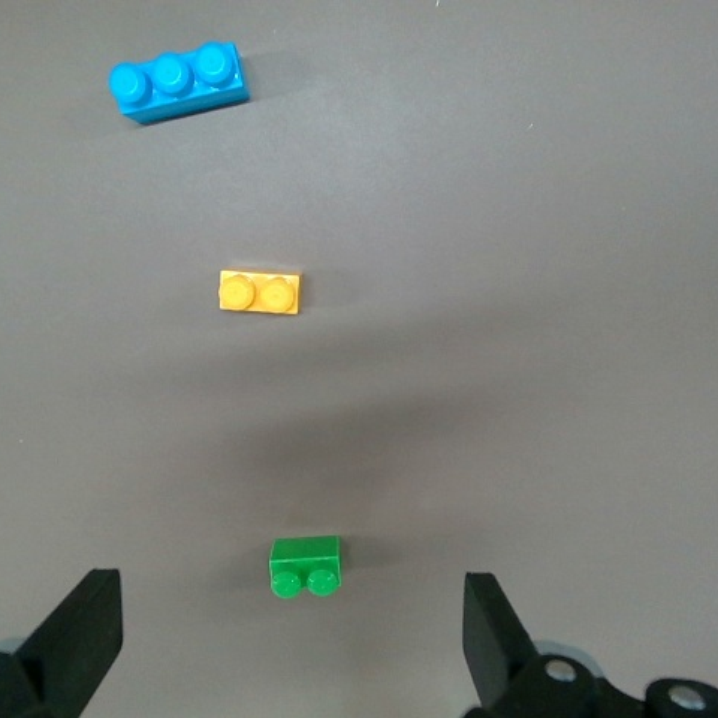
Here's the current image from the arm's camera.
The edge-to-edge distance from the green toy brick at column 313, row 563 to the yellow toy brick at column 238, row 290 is 21.6 cm.
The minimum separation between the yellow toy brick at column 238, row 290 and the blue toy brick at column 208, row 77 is 12.1 cm.
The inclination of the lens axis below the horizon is 77 degrees.
